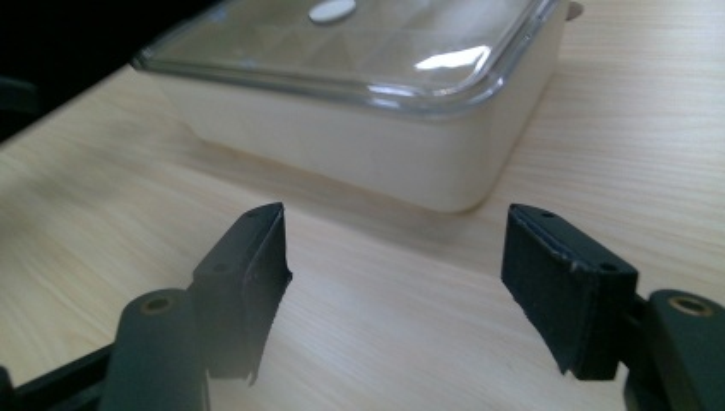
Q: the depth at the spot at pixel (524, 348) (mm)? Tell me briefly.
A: The distance from the camera to the spot at pixel (524, 348) is 162 mm.
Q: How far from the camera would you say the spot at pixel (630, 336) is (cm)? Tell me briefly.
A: The distance between the lens and the spot at pixel (630, 336) is 6.7 cm.
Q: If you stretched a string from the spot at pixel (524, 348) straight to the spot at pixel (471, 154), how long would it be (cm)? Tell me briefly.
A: Between the spot at pixel (524, 348) and the spot at pixel (471, 154), the distance is 9.1 cm.
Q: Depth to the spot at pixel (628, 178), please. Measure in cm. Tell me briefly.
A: Relative to the camera, the spot at pixel (628, 178) sits at a depth of 21.0 cm.
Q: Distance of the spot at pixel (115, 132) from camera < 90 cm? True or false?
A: true
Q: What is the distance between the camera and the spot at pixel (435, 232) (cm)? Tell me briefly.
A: Measured from the camera, the spot at pixel (435, 232) is 21.5 cm away.
